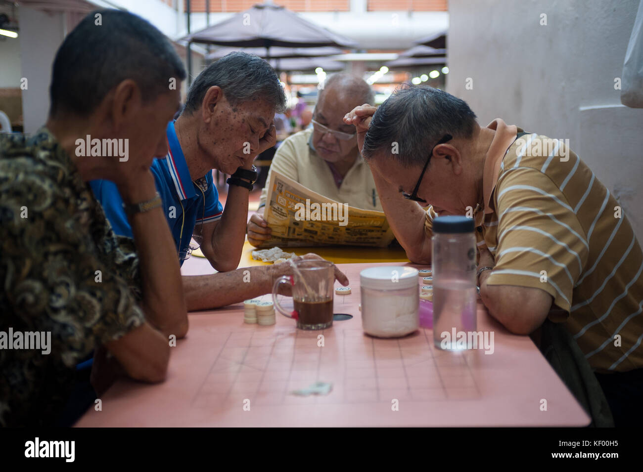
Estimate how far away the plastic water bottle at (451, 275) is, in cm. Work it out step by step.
Edge pixels: (454, 215), (454, 350)
Real size ≈ 29.4 cm
Size in the image = 350 − 215 = 135 px
Focal length ≈ 570 px
Distance from the camera = focal length × real size / size in the image = 570 × 29.4 / 135 = 124.1 cm
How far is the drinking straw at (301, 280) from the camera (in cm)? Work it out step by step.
Edge pixels: (293, 259), (305, 296)
Real size ≈ 9.5 cm
Size in the image = √((305 − 293)² + (296 − 259)²) = 39 px
Distance from the camera = focal length × real size / size in the image = 570 × 9.5 / 39 = 138.8 cm
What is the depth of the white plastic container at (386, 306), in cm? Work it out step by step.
Edge pixels: (389, 266), (389, 337)
Real size ≈ 16.5 cm
Size in the image = 337 − 266 = 71 px
Distance from the camera = focal length × real size / size in the image = 570 × 16.5 / 71 = 132.5 cm
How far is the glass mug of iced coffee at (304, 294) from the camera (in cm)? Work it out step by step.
Edge pixels: (303, 260), (303, 330)
Real size ≈ 17.4 cm
Size in the image = 330 − 260 = 70 px
Distance from the camera = focal length × real size / size in the image = 570 × 17.4 / 70 = 141.7 cm
